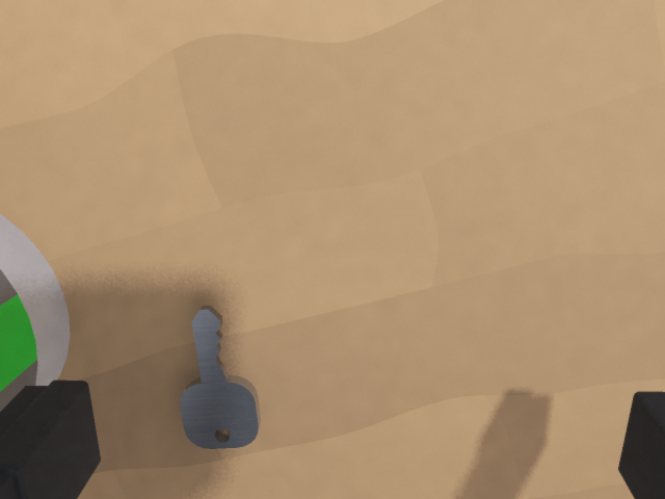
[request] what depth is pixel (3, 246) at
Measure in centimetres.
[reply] 14 cm
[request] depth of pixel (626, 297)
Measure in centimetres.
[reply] 14 cm
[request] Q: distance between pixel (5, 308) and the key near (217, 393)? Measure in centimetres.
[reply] 5 cm
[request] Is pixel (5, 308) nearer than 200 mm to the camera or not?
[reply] yes
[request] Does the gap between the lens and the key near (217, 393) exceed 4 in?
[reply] yes
